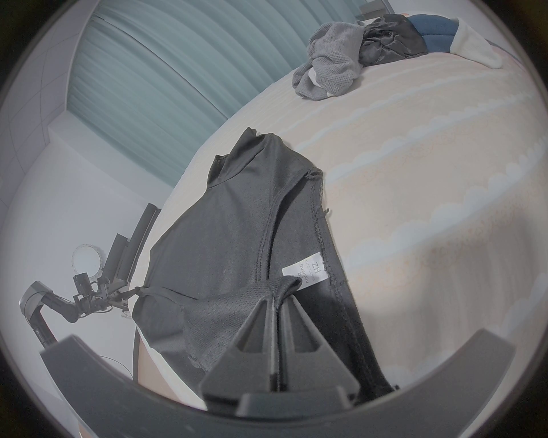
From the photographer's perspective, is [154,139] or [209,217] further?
[154,139]

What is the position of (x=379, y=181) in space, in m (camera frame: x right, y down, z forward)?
(0.082, -0.029, 0.098)

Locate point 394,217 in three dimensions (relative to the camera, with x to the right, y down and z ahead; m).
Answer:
(0.079, -0.001, 0.081)

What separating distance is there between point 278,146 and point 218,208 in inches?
5.21

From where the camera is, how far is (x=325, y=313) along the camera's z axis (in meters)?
0.078

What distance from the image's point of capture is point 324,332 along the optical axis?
7.2 cm

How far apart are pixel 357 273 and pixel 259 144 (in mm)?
248

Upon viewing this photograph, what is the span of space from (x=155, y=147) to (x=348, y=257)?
8.189 ft

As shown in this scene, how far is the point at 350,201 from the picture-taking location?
0.353 ft

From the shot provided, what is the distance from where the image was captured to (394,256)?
0.072 metres

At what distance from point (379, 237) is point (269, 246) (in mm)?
87

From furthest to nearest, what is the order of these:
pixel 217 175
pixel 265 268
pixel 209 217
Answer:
1. pixel 217 175
2. pixel 209 217
3. pixel 265 268

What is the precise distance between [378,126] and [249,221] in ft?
0.579

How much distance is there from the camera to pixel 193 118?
4.339 ft

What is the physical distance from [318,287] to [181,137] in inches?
83.36

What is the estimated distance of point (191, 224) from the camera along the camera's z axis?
0.280 metres

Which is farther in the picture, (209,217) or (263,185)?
(209,217)

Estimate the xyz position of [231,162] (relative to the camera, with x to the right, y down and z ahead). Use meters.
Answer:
(-0.089, -0.119, 0.292)

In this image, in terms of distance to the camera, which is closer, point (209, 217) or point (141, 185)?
point (209, 217)

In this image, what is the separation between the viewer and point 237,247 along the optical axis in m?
0.153

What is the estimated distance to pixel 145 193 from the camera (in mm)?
1810

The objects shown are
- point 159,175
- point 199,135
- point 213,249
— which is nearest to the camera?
point 213,249

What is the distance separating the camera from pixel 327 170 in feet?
0.446
